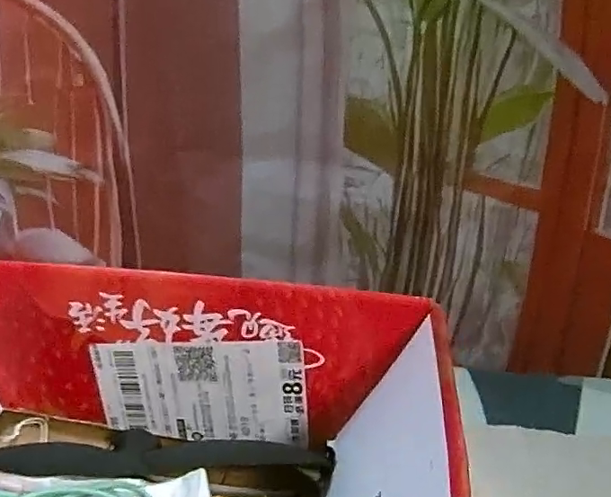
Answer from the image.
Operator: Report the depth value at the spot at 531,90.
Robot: 571mm
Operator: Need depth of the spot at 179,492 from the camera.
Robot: 313mm
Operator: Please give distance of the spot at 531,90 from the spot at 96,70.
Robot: 399mm
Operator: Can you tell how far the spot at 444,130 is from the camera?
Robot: 598mm
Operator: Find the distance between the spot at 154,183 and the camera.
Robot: 646mm
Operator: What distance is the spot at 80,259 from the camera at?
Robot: 688mm
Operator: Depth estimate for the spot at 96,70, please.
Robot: 602mm
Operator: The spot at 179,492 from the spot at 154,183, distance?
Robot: 391mm
